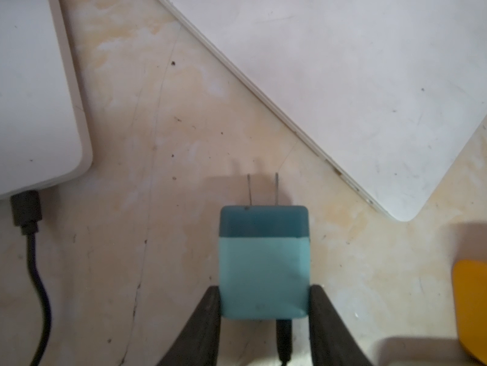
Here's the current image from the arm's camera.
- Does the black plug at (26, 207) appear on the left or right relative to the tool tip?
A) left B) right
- A
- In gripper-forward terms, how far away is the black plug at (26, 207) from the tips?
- 0.8 inches
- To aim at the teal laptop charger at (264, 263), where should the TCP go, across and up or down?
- Right by 0.0 inches; up by 0.7 inches
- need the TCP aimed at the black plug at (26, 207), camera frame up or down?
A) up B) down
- A
